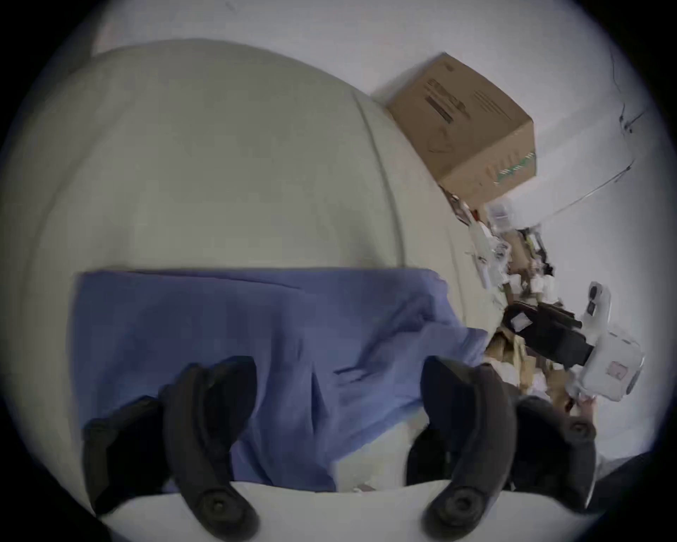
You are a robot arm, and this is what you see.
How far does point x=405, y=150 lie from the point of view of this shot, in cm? 59.6 centimeters
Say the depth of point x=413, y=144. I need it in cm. 75.4 centimeters
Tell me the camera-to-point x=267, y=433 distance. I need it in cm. 11.2 centimeters
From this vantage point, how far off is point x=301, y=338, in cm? 15.8 centimeters
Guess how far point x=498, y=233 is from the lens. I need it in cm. 108.3 centimeters
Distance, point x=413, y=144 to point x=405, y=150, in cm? 24.5 centimeters
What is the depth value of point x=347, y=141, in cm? 35.9 centimeters
